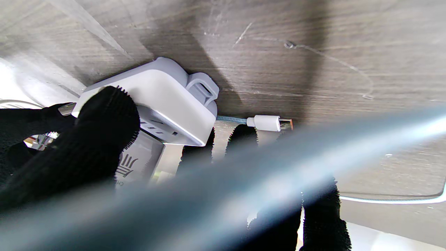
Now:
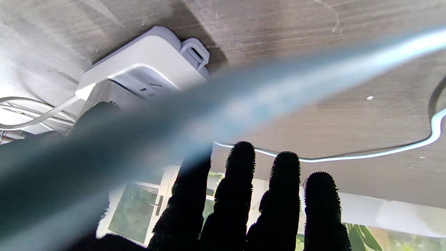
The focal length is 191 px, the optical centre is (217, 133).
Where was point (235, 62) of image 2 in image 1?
[248, 106]
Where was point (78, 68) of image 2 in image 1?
[79, 84]
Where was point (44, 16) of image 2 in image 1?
[46, 36]
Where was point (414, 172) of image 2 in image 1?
[419, 217]
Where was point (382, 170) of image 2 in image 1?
[386, 210]
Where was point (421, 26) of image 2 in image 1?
out of view
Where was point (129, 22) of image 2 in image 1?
[139, 55]
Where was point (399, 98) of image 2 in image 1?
[420, 160]
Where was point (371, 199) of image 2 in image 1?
[368, 229]
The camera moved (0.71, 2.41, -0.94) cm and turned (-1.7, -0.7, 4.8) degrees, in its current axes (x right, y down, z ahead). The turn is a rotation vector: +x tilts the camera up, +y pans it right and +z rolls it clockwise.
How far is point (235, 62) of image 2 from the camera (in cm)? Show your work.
Same point in image 1: (248, 106)
Lens distortion: small
With the camera's turn undone = (248, 106) rotated by (1.7, 0.7, -4.8) degrees = (248, 98)
Shift in y = 98 - 62 = 36 px
Pixels from centre = 98 - 133 = -35 px
Depth = (focal length * move down - pixels from centre * move ahead) / shift = (191 * 2.41 - (-35) * (-0.94)) / 36 = (460.31 - 32.9) / 36 = 427.41 / 36 = 11.9 cm
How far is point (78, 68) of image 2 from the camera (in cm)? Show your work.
Same point in image 1: (79, 84)
Lens distortion: small
With the camera's turn undone = (79, 84) rotated by (1.7, 0.7, -4.8) degrees = (78, 90)
Shift in y = 90 - 68 = 22 px
Pixels from centre = 90 - 133 = -43 px
Depth = (focal length * move down - pixels from centre * move ahead) / shift = (191 * 2.41 - (-43) * (-0.94)) / 22 = (460.31 - 40.42) / 22 = 419.89 / 22 = 19.1 cm
